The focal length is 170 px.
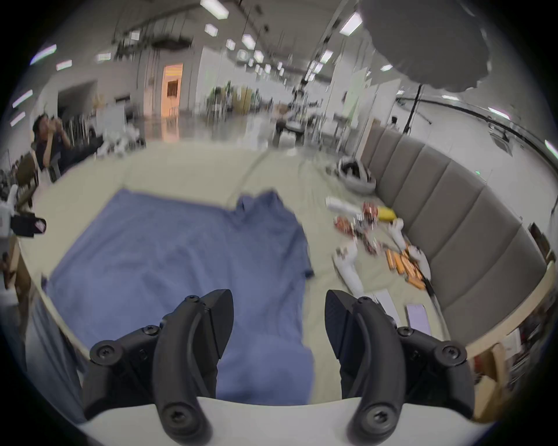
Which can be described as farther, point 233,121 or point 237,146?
point 233,121

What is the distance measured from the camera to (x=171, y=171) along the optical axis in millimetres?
576

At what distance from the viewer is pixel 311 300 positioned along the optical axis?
0.998 feet

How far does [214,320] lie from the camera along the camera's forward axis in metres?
0.08

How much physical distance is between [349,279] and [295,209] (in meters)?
0.28

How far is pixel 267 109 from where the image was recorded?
5.60m

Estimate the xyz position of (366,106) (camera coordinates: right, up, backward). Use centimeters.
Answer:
(184.8, 247.9, -262.0)

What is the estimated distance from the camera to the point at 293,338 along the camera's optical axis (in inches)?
9.49

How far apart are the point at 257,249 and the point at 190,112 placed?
7.50 meters

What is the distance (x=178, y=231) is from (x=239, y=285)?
0.684 ft

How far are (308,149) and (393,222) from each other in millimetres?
3068

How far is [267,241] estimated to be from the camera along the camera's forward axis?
0.40m

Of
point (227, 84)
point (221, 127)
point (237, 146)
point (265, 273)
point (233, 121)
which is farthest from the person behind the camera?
point (227, 84)

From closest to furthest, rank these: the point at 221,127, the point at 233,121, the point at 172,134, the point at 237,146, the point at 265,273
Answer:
1. the point at 265,273
2. the point at 237,146
3. the point at 172,134
4. the point at 221,127
5. the point at 233,121

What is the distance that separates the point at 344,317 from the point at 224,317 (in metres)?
0.07

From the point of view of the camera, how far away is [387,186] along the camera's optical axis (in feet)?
2.19

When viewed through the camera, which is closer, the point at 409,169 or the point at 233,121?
the point at 409,169

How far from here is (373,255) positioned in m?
0.43

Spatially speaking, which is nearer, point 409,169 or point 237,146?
point 409,169

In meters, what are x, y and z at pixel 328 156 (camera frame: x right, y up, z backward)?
(1.035, 1.387, -3.158)

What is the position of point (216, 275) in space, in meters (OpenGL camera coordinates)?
(-0.125, -0.103, -0.306)

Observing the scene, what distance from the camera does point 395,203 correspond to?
60.3 centimetres

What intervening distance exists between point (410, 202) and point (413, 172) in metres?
0.12
